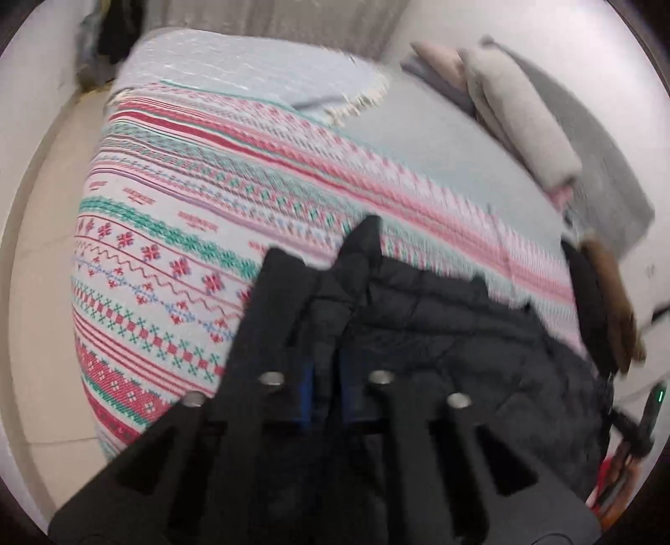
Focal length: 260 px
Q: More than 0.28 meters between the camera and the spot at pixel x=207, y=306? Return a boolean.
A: False
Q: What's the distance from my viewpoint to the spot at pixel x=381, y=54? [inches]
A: 68 inches or so.
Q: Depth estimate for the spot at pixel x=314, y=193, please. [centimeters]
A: About 27 centimeters from the camera.
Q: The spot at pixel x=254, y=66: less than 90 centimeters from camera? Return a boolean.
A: True
